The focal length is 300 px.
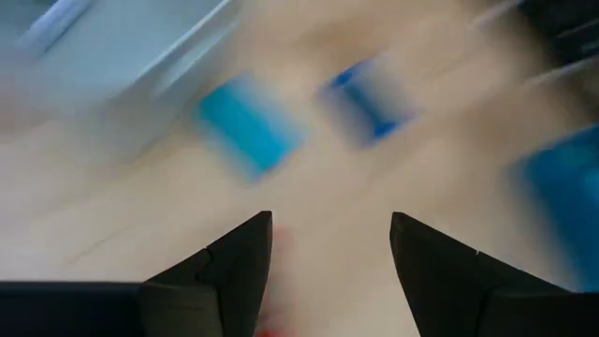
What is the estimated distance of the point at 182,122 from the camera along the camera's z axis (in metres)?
0.206

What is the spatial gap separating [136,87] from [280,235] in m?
0.138

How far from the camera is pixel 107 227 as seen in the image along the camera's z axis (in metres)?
0.169

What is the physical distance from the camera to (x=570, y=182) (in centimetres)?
25.2

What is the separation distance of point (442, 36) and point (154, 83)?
0.325 m

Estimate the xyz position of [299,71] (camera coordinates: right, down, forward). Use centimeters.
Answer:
(-0.3, -8.6, 26.1)

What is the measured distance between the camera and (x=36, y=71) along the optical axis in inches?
7.20

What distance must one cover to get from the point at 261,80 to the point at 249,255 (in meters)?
0.193

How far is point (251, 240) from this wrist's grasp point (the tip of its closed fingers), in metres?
0.038

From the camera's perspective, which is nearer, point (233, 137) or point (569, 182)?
point (233, 137)

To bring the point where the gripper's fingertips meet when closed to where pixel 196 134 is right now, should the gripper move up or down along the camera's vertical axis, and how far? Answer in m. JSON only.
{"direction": "up", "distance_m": 0.045}

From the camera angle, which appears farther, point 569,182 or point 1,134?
point 569,182

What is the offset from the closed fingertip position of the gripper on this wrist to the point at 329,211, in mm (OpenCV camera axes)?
(10, 10, 114)

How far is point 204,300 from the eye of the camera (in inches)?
2.02

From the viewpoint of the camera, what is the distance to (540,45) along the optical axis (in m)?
0.401

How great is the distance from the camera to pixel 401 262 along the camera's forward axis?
0.311 feet

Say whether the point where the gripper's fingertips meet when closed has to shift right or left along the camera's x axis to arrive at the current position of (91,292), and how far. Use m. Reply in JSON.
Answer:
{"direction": "left", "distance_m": 0.035}

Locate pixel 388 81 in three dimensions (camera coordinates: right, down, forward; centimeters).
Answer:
(8.5, -8.8, 29.7)

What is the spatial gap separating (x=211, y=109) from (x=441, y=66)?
26.7 centimetres

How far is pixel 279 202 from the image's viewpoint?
212 mm

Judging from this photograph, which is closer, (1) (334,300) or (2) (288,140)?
(1) (334,300)

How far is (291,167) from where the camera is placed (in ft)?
0.739

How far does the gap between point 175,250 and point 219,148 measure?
72mm

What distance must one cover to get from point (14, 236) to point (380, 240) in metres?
0.221

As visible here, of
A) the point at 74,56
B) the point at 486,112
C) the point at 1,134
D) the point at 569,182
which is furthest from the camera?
the point at 486,112

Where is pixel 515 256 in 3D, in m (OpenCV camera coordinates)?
(0.196, 0.078, 0.276)

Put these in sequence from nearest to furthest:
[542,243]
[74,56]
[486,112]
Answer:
1. [74,56]
2. [542,243]
3. [486,112]
